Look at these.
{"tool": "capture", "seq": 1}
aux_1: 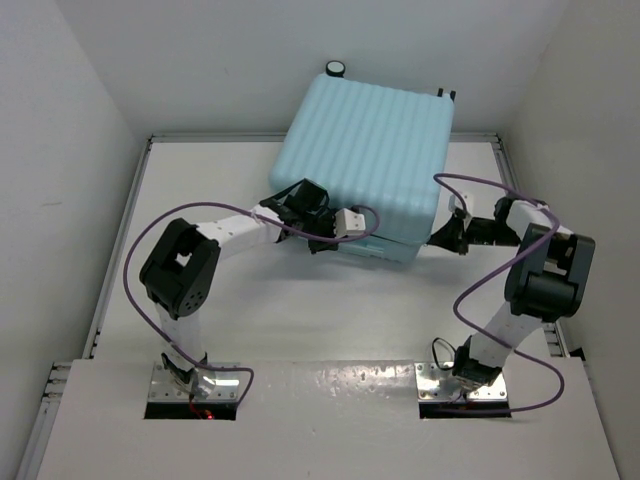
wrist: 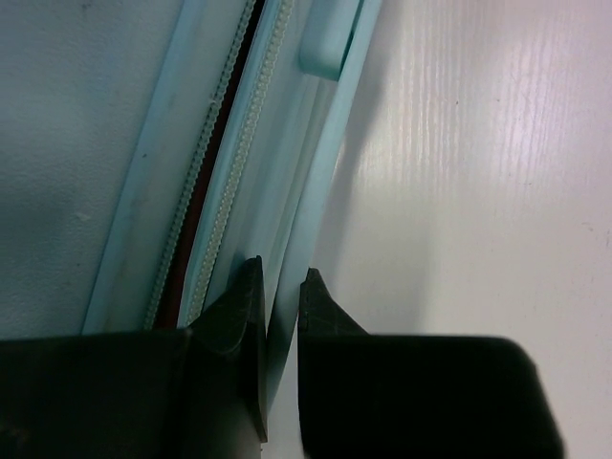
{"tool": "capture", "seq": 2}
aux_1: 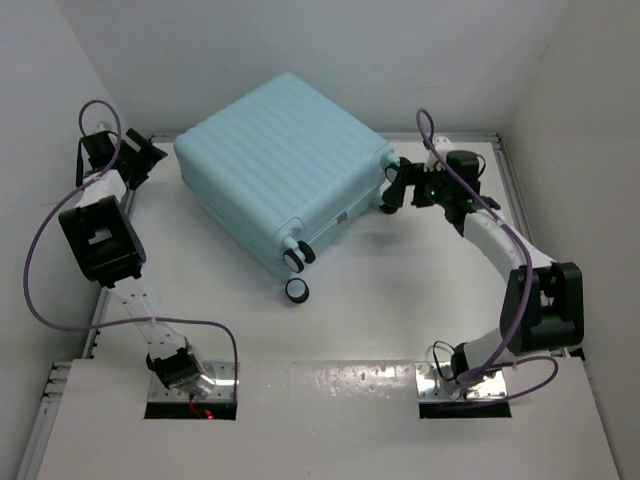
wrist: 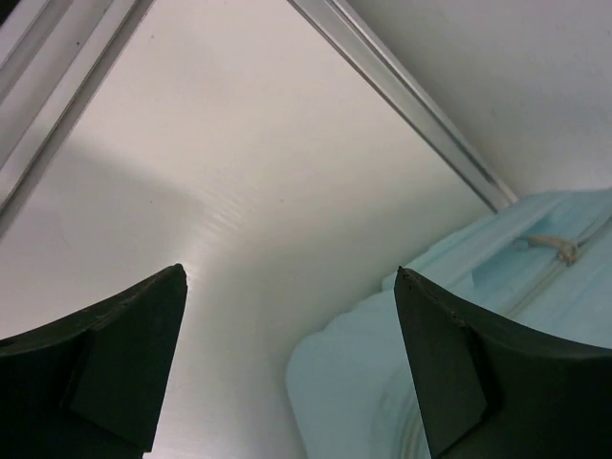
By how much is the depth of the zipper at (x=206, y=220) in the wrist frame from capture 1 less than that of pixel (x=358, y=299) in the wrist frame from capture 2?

20.9 centimeters

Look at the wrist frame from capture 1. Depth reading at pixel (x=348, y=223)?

20.3 centimeters

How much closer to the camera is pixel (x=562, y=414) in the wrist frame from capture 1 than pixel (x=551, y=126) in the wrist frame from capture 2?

17.9 centimeters

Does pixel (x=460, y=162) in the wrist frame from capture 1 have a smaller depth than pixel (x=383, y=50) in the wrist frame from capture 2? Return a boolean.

true

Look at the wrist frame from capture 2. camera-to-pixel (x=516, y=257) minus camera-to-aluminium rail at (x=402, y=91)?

-6.2 centimeters

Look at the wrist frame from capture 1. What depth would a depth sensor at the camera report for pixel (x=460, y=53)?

18.7 centimeters

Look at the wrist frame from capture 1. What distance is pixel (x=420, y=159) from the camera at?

19.5 centimeters

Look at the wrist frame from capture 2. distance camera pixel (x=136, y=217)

21.7 centimeters

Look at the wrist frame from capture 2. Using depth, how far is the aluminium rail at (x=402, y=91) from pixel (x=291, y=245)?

18.6 centimeters

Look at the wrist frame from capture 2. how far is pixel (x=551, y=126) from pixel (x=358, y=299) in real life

27.0 centimeters

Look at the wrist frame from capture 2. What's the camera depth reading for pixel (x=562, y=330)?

21.2 centimeters

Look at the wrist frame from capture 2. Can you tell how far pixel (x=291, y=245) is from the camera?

28.0 centimeters

